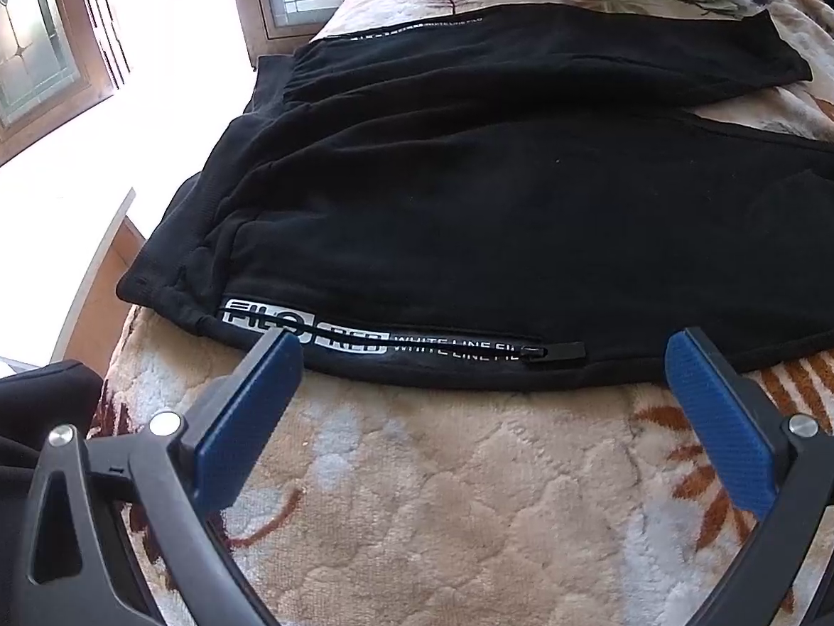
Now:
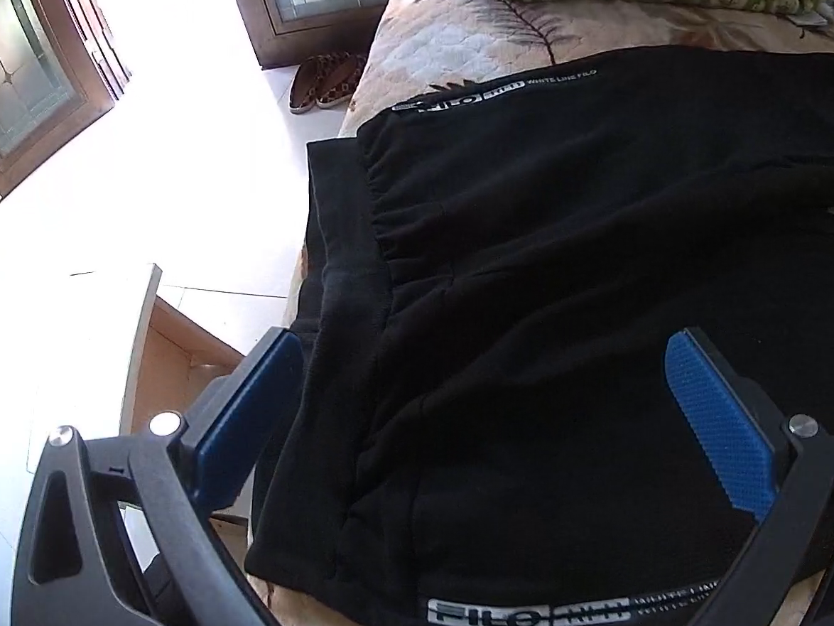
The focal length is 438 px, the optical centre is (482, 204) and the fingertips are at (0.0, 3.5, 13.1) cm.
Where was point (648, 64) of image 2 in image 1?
[530, 14]
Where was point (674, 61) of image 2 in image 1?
[556, 14]
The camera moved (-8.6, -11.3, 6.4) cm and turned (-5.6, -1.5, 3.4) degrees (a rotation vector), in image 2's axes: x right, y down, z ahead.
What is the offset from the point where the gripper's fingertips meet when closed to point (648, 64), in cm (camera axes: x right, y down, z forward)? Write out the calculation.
In image 1: (530, 14)
Lens distortion: too large to triangulate
Estimated depth ~ 30.0 cm
Right of the camera ~ 12.5 cm
Down from the camera ~ -10.5 cm
Offset = (right, down, depth) - fingertips = (12.5, -10.5, 30.0) - (0.0, 3.5, 13.1) = (12.5, -14.0, 16.9) cm
Between the fingers? no
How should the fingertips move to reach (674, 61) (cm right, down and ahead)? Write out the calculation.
In image 1: (556, 14)
Lens distortion: too large to triangulate
Estimated depth ~ 30.0 cm
Right of the camera ~ 14.8 cm
Down from the camera ~ -11.0 cm
Offset = (right, down, depth) - fingertips = (14.8, -11.0, 30.0) - (0.0, 3.5, 13.1) = (14.8, -14.5, 16.9) cm
Between the fingers? no
